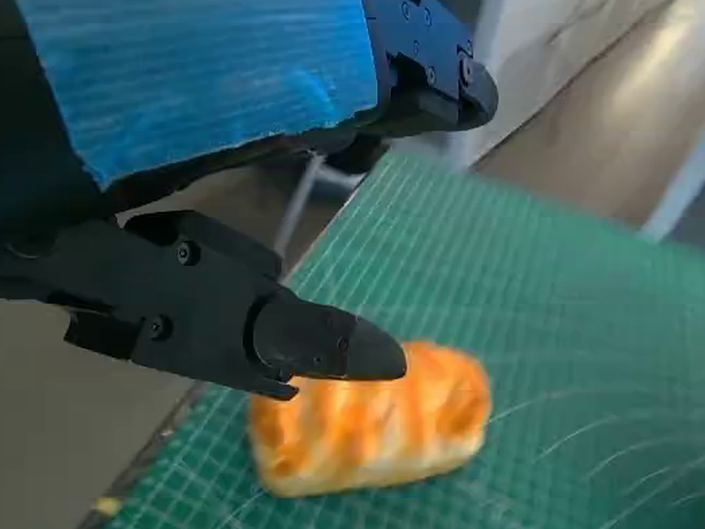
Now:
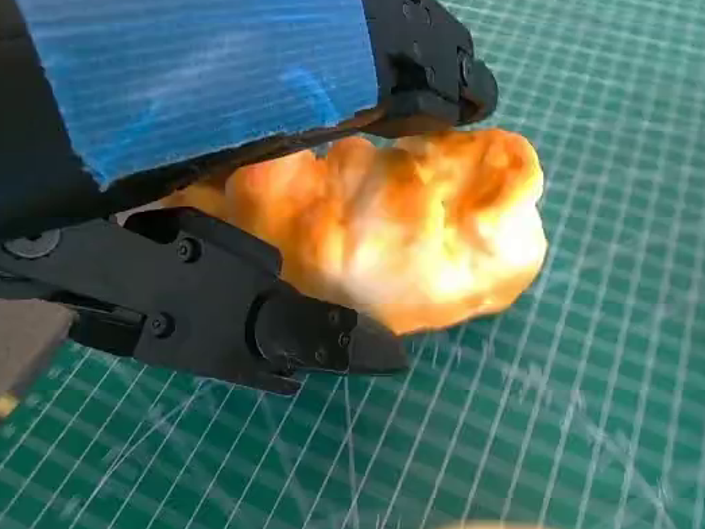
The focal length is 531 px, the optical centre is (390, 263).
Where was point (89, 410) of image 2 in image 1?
[177, 510]
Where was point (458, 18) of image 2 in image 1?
[419, 231]
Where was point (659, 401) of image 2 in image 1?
[554, 505]
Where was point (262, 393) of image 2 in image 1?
[300, 498]
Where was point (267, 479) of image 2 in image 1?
out of view
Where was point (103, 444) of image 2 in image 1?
out of view
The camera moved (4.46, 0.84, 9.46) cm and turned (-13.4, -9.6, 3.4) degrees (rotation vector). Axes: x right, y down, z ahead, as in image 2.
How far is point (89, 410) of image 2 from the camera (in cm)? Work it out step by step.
Match in image 1: (177, 510)
Lens distortion: small
Without the rotation = (177, 510) rotated by (13.4, 9.6, -3.4) degrees = (296, 372)
Shift in x = 296 - 89 = 207 px
Pixels from centre = 296 - 390 = -94 px
Depth = (focal length · move right - pixels from centre · move ahead) / shift = (531 · 4.46 - (-94) · 9.46) / 207 = (2368.26 - (-889.24)) / 207 = 3257.5 / 207 = 15.7 cm
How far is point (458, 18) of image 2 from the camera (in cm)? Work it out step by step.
Match in image 1: (419, 231)
Lens distortion: small
Without the rotation = (419, 231) rotated by (13.4, 9.6, -3.4) degrees = (508, 95)
Shift in y = 95 - 18 = 77 px
Pixels from centre = 95 - 263 = -168 px
Depth = (focal length · move down - pixels from centre · move ahead) / shift = (531 · 0.84 - (-168) · 9.46) / 77 = (446.04 - (-1589.28)) / 77 = 2035.32 / 77 = 26.4 cm
